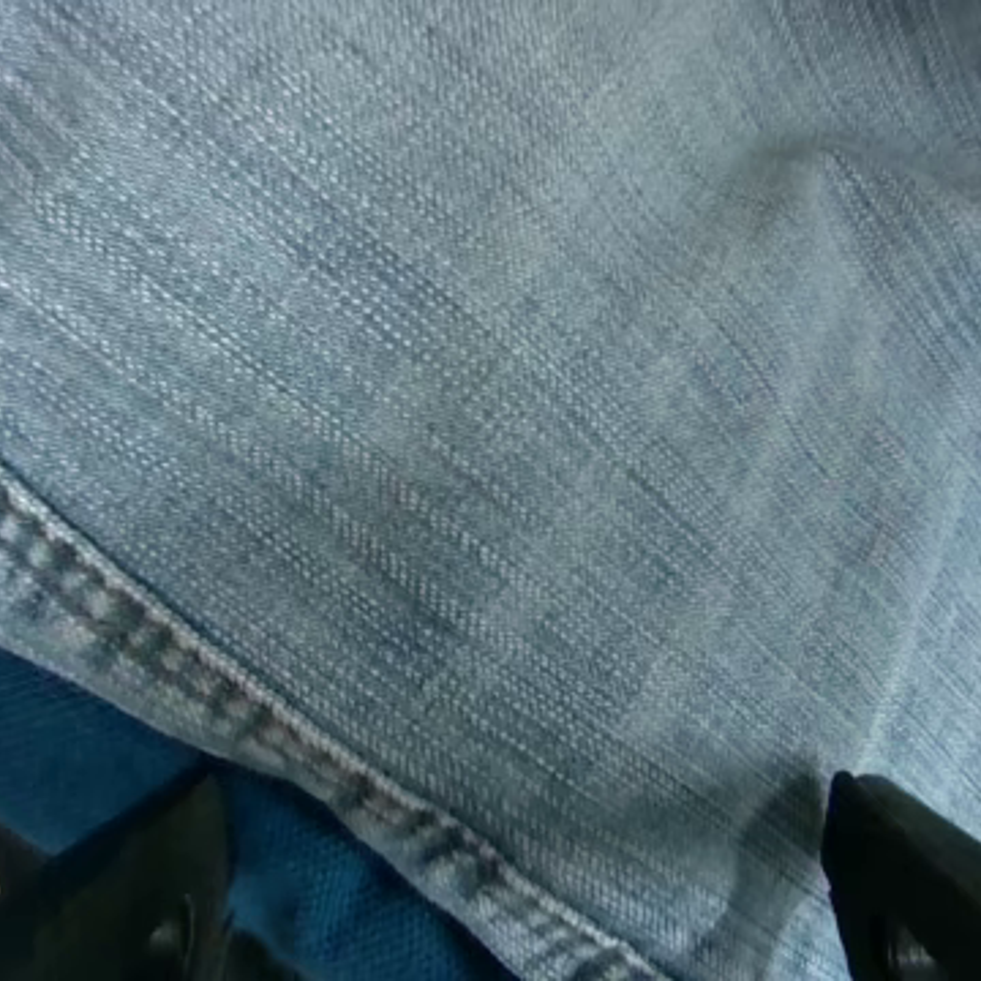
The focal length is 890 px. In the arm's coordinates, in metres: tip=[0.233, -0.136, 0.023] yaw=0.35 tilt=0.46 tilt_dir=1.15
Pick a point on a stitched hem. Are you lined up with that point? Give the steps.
Stitched hem: pixel (530, 925)
Where the gripper would land: (543, 808)
Gap right in the image ≈ -0.003 m
Gap up in the image ≈ -0.011 m
Image right, in the arm's axes = (cos(yaw), sin(yaw)) = (cos(0.35), sin(0.35)) = (0.939, 0.343)
Image up, in the arm's axes = (-sin(yaw), cos(yaw)) = (-0.343, 0.939)
Move = gap right * image right + gap up * image up = -0.003 * (0.939, 0.343) + (-0.011) * (-0.343, 0.939) = (0.001, -0.011) m
New position = tip + move = (0.233, -0.136) + (0.001, -0.011) = (0.234, -0.147) m
Length of the move = sqrt(0.001^2 + (-0.011)^2) = 0.011 m
Lined up (within 0.02 m)? 0.011 < 0.02, so yes
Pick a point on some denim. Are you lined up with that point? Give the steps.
Denim: pixel (366, 434)
Where the gripper would land: (543, 808)
Gap right in the image ≈ -0.018 m
Gap up in the image ≈ 0.041 m
Image right, in the arm's axes = (cos(yaw), sin(yaw)) = (cos(0.35), sin(0.35)) = (0.939, 0.343)
Image up, in the arm's axes = (-sin(yaw), cos(yaw)) = (-0.343, 0.939)
Move = gap right * image right + gap up * image up = -0.018 * (0.939, 0.343) + 0.041 * (-0.343, 0.939) = (-0.031, 0.032) m
New position = tip + move = (0.233, -0.136) + (-0.031, 0.032) = (0.202, -0.104) m
Length of the move = sqrt((-0.031)^2 + 0.032^2) = 0.045 m
Lined up (within 0.02 m)? 0.045 >= 0.02, so no
